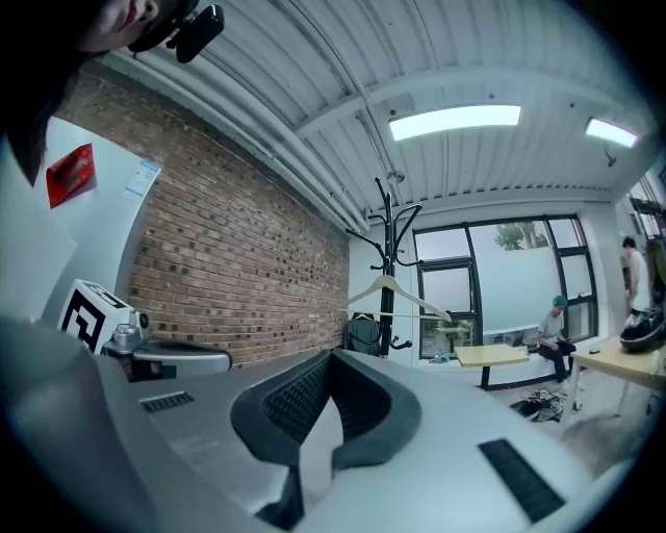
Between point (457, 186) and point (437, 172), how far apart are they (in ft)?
1.581

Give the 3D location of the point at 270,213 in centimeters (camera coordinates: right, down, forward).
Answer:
(-59.9, -51.3, 137.5)

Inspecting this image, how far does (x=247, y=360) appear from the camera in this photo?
1.030 metres

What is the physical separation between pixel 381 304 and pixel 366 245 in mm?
2191

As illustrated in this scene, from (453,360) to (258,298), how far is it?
264.6 centimetres

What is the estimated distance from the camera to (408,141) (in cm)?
132.0

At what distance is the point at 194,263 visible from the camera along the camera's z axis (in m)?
0.803

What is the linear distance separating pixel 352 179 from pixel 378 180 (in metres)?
1.593

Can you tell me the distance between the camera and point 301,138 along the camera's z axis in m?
1.224

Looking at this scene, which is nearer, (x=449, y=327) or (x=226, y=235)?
(x=226, y=235)

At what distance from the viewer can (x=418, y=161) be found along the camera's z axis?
61.44 inches

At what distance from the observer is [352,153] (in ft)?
5.145

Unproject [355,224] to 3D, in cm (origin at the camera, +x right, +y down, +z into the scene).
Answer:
(33.6, -68.3, 236.9)

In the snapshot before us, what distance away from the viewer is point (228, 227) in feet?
3.359

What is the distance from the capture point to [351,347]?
2.149m

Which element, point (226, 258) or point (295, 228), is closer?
point (226, 258)

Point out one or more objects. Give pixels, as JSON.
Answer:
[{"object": "hanger", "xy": [395, 296]}]

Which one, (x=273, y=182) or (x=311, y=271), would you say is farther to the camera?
(x=311, y=271)
